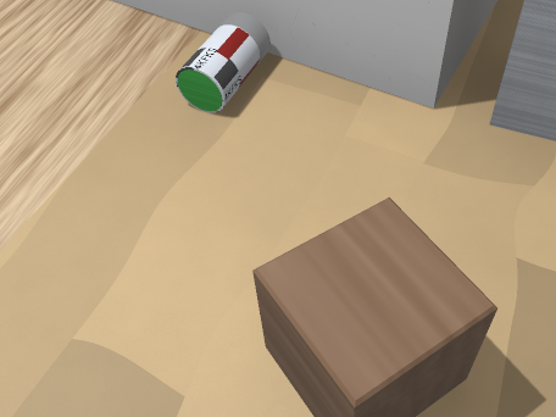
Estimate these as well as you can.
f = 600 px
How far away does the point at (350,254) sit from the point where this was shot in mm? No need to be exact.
181 mm
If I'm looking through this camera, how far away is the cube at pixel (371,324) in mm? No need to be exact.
165 mm
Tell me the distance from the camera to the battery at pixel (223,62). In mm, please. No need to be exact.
291 mm
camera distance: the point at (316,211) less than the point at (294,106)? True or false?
True
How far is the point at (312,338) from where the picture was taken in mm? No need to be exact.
163 mm
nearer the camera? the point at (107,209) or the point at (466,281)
The point at (466,281)
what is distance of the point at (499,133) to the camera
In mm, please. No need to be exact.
285 mm
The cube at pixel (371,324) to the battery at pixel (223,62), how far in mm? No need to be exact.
170 mm
